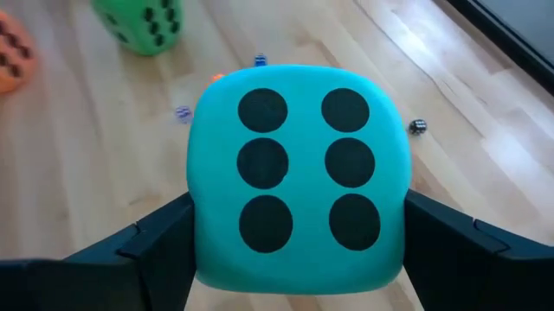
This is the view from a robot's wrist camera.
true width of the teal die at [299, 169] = 7 centimeters.
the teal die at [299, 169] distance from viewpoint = 9 centimeters.
